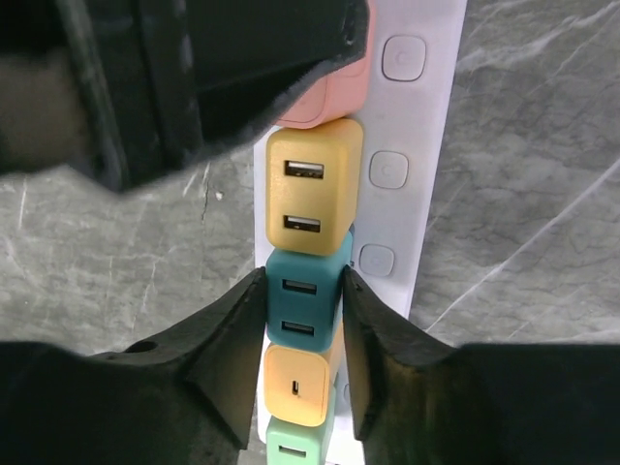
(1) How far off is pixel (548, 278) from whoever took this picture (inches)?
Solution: 7.3 in
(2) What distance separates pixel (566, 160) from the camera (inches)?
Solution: 6.4 in
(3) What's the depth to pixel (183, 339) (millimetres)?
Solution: 80 mm
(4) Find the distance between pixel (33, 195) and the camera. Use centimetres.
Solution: 25.1 cm
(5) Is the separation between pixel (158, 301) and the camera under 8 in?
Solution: no
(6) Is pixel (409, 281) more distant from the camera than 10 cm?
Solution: yes
